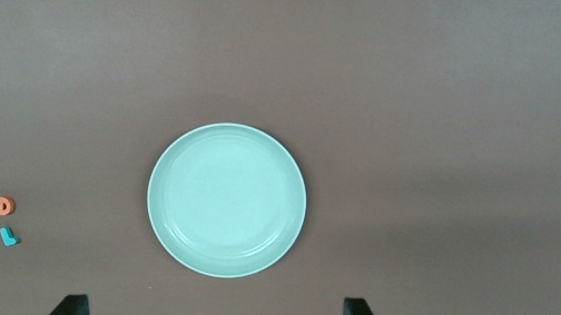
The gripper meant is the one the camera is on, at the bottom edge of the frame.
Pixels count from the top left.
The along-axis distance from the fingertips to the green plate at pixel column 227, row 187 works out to 15.4 inches.
